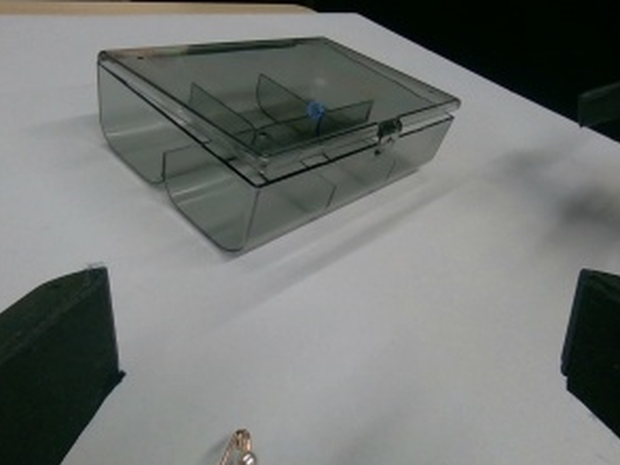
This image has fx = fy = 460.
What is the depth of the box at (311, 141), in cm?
28.2
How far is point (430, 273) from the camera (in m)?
0.243
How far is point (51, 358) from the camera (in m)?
0.066
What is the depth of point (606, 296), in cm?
7.7
